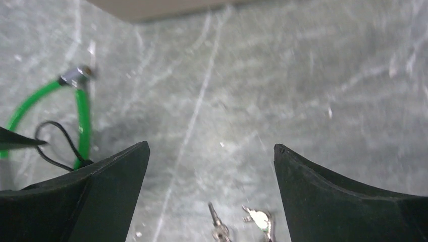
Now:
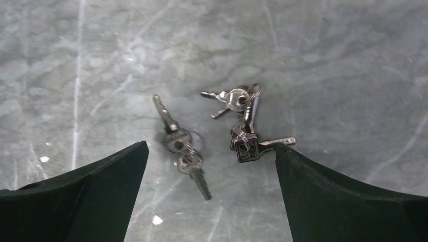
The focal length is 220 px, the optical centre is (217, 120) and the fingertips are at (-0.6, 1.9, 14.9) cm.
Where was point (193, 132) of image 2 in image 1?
[230, 227]
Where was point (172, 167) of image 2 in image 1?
out of view
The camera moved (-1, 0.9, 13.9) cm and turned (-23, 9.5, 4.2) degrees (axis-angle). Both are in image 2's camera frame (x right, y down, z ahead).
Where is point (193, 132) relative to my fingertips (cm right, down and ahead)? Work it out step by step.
Match in image 1: (230, 227)
Lens distortion: small
Without the rotation = (230, 227) rotated by (23, -9.5, -4.2) degrees = (197, 131)
Parallax in x = 197 − 193 = 4 px, too small to triangulate
Depth ≈ 15.7 cm
Right of the camera = (x − centre x) × depth / focal length = (193 − 217) × 15.7 / 220 = -1.7 cm
Down from the camera = (y − centre y) × depth / focal length = (132 − 120) × 15.7 / 220 = 0.9 cm
From the fingertips = (right, down, depth) − fingertips = (-1.7, 0.9, 15.7) − (-0.6, 1.9, 14.9) = (-1.1, -1.0, 0.8) cm
Between the fingers? maybe
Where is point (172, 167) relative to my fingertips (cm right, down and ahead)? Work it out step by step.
Match in image 1: out of view, so can't triangulate
Depth ≈ 16.7 cm
Right of the camera = (x − centre x) × depth / focal length = (172 − 217) × 16.7 / 220 = -3.4 cm
Down from the camera = (y − centre y) × depth / focal length = (167 − 120) × 16.7 / 220 = 3.6 cm
From the fingertips = (right, down, depth) − fingertips = (-3.4, 3.6, 16.7) − (-0.6, 1.9, 14.9) = (-2.8, 1.7, 1.8) cm
Between the fingers? no
